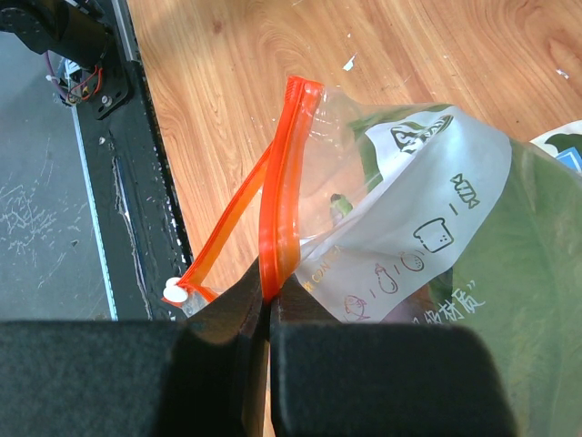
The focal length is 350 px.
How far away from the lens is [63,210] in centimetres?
48.7

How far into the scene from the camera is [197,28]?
0.412m

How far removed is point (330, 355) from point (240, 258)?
32.4 centimetres

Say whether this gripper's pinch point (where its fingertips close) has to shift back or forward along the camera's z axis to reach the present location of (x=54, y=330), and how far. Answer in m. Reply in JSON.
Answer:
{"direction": "back", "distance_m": 0.116}

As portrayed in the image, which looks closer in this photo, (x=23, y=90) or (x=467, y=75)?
(x=467, y=75)

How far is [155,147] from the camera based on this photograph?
0.422m

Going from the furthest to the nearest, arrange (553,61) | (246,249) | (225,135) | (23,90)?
(23,90), (225,135), (246,249), (553,61)

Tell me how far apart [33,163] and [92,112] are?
0.484 feet

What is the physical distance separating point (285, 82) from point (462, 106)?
6.48 inches

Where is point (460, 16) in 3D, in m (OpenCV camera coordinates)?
(0.138, -0.159, 0.280)

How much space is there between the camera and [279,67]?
1.160ft

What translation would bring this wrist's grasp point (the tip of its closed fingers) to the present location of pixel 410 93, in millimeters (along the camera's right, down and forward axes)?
(108, -121, 142)

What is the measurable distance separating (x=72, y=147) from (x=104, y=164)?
8.0 cm

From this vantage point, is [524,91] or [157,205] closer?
[524,91]

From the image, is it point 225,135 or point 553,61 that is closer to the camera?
point 553,61

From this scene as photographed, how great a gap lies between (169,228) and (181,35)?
0.233m

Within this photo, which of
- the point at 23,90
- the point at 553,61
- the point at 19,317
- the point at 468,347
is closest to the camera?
the point at 468,347

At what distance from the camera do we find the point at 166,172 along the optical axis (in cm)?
41.3

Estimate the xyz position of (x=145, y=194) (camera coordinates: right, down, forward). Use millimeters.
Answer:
(-169, -26, 419)

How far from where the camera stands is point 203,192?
14.98 inches

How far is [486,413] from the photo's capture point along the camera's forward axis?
2.9cm

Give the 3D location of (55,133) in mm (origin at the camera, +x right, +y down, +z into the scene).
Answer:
(-342, -122, 516)

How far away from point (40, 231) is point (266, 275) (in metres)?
0.531

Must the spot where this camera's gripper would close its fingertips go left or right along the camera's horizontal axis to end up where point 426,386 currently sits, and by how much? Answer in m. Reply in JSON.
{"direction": "right", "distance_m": 0.018}

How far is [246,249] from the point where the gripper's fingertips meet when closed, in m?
0.202

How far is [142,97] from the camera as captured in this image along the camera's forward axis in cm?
44.0

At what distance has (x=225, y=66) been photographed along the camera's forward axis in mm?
386
